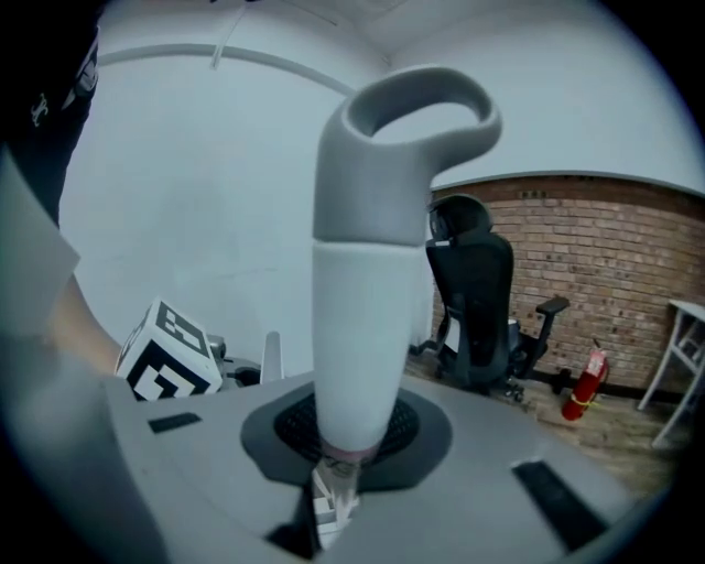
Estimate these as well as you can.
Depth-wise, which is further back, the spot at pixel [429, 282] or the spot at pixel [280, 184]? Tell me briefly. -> The spot at pixel [429, 282] lies farther out.
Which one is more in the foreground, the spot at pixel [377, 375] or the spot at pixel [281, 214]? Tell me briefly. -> The nearer one is the spot at pixel [377, 375].
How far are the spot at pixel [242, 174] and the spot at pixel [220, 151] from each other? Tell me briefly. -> roughly 15 centimetres
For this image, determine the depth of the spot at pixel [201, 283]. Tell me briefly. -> Around 50 centimetres.
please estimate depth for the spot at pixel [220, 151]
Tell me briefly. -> The depth is 46 centimetres.
